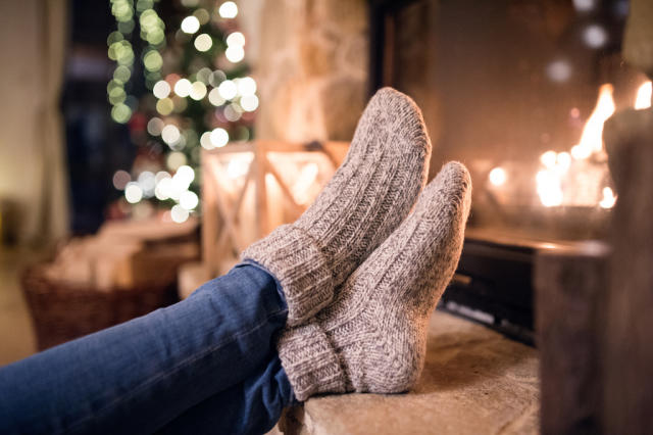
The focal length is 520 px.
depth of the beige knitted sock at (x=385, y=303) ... 53 cm
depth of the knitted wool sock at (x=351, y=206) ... 59 cm
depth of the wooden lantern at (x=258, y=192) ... 82 cm
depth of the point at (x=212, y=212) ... 103 cm
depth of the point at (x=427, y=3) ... 83 cm
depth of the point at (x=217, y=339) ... 47 cm
